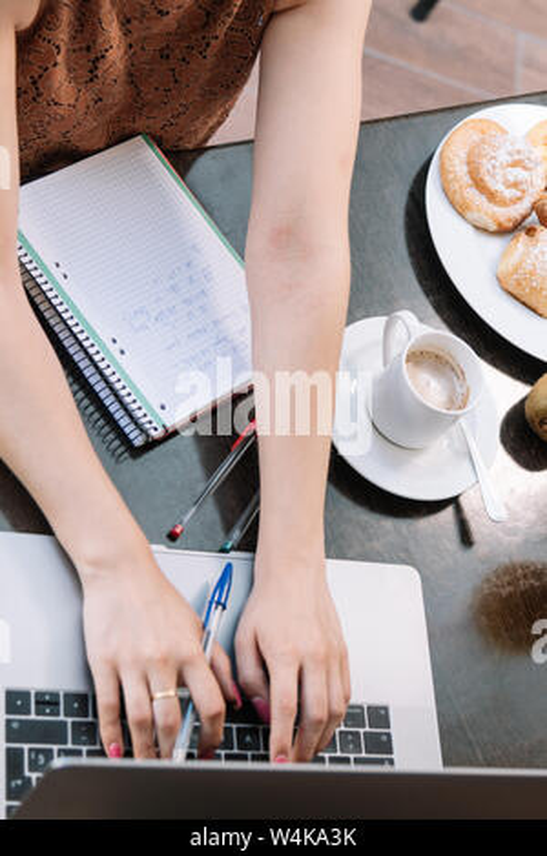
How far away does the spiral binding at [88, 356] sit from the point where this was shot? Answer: 1.037 m
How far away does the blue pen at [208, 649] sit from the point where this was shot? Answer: 0.953 m
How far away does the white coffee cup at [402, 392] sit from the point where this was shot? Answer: 1.048 m
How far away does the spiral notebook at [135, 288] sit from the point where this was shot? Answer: 1.070 m
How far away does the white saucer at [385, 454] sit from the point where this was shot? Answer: 1.084 m
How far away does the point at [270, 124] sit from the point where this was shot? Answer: 1.106 m
